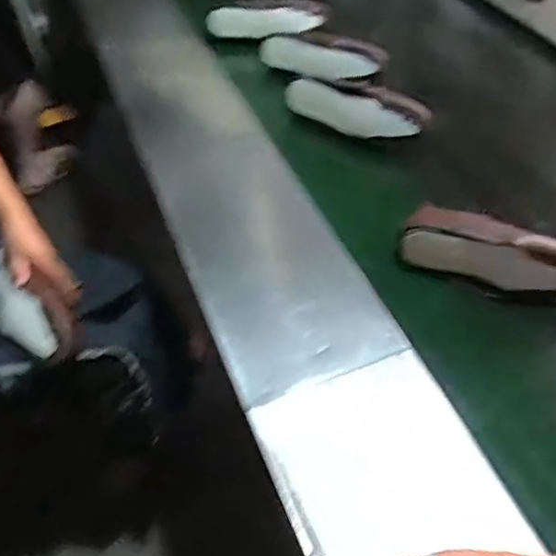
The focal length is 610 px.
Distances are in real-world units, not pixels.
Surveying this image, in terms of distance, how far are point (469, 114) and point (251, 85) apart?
0.49m

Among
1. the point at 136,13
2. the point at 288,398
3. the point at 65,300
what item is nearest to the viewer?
the point at 288,398

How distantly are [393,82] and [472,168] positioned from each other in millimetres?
304

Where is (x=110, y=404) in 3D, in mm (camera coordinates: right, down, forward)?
(-277, 210, 1052)

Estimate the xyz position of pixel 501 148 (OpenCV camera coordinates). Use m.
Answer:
(0.529, -0.306, 1.412)

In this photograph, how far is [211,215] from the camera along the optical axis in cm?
98.3

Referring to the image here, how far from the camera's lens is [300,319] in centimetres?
80.8

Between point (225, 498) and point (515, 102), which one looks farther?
point (515, 102)

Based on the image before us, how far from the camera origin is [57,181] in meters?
2.06

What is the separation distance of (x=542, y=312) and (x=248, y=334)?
427 millimetres

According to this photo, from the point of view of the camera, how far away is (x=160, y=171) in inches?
40.61

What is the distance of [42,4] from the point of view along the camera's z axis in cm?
218.0

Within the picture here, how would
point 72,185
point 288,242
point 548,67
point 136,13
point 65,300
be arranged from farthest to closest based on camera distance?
point 72,185 > point 136,13 > point 548,67 > point 65,300 > point 288,242

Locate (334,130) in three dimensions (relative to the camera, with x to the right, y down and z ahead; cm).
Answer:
(10.9, -28.4, 116.5)

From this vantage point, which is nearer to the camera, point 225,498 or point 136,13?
point 225,498

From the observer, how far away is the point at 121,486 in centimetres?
115.8

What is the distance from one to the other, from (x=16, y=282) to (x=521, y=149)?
1076mm

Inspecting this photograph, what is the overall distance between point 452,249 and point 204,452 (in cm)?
57.0

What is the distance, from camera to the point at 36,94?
2.11 metres

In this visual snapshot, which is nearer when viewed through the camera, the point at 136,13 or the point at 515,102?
the point at 515,102

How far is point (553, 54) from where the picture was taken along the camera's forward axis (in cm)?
134.3

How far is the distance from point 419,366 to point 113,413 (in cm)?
55.6

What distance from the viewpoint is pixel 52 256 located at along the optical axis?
3.449ft
